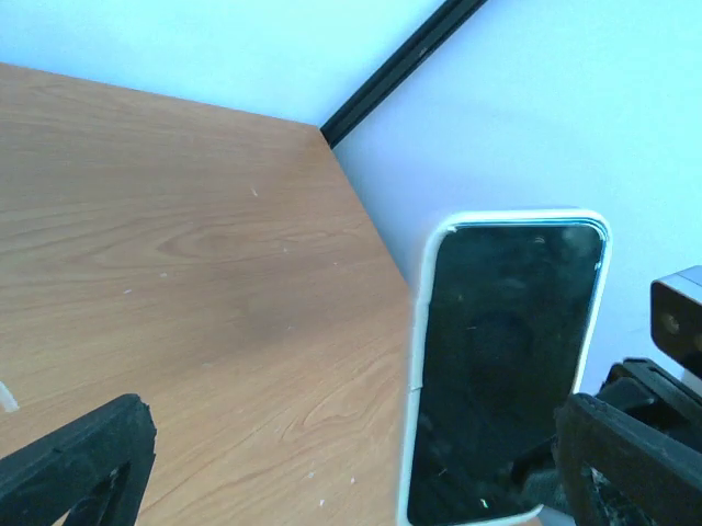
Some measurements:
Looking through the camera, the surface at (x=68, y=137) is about 36.4 cm away.
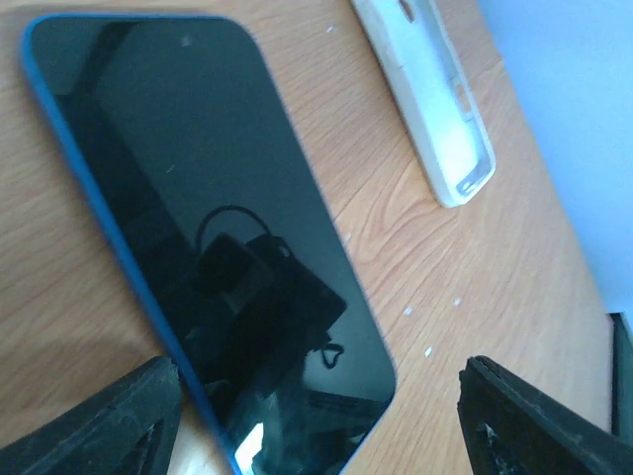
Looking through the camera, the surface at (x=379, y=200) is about 18.0 cm away.
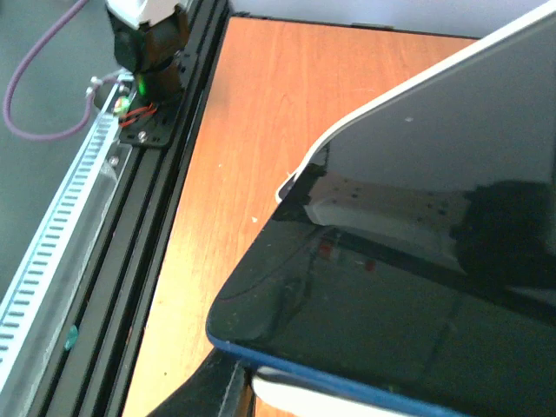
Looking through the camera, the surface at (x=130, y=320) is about 36.0 cm away.
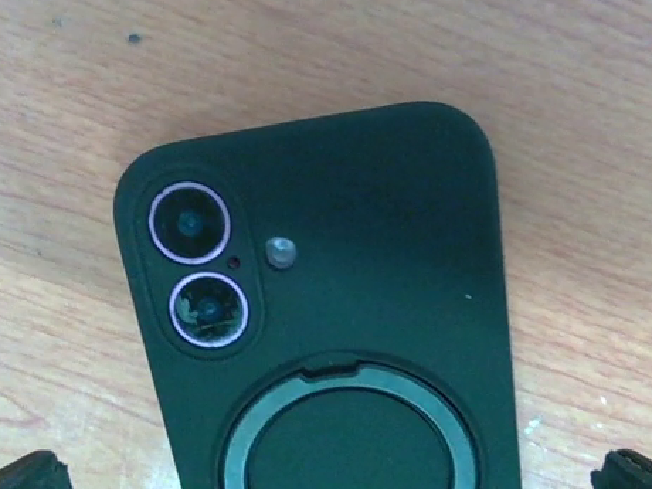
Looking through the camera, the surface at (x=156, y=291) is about 11.4 cm away.
